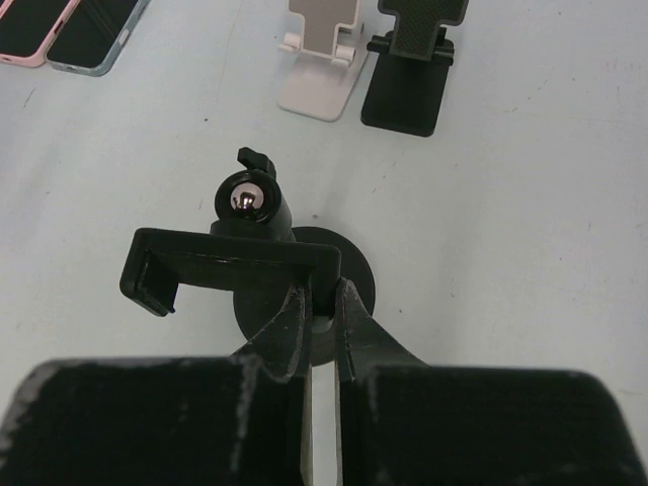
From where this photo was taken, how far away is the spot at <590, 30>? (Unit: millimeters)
Roughly 391 millimeters from the viewpoint.
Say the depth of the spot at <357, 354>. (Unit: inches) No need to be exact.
The depth is 3 inches.
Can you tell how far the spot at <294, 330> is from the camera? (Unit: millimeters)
I'd estimate 96 millimeters.
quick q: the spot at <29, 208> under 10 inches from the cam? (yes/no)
No.
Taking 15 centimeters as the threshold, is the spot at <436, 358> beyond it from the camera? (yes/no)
Yes.
